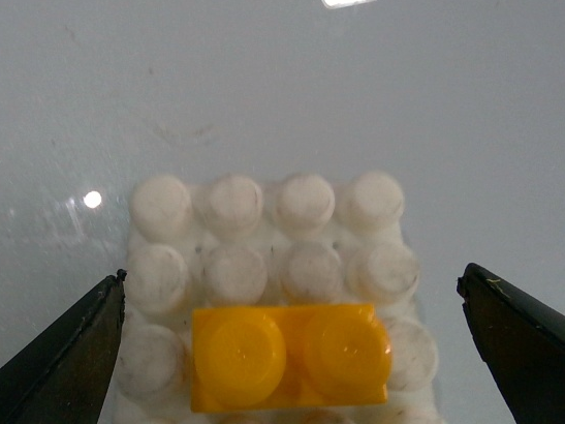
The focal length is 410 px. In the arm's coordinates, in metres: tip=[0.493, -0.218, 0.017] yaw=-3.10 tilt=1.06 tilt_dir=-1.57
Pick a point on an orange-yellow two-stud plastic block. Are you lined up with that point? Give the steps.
Orange-yellow two-stud plastic block: at (312, 356)
Spot straight below the gripper: (264, 302)
Gap right in the picture ≈ 0.014 m
Gap up in the picture ≈ -0.016 m
Picture right, in the arm's axes = (cos(yaw), sin(yaw)) = (cos(-3.10), sin(-3.10)) = (-0.999, -0.042)
Picture up, in the arm's axes = (-sin(yaw), cos(yaw)) = (0.042, -0.999)
Move = gap right × picture right + gap up × picture up = 0.014 × (-0.999, -0.042) + (-0.016) × (0.042, -0.999) = (-0.015, 0.015) m
Goal = tip + move = (0.493, -0.218) + (-0.015, 0.015) = (0.478, -0.203) m
Length of the move = √((-0.015)² + 0.015²) = 0.021 m
Lined up (within 0.02 m)? 0.021 ≥ 0.02, so no
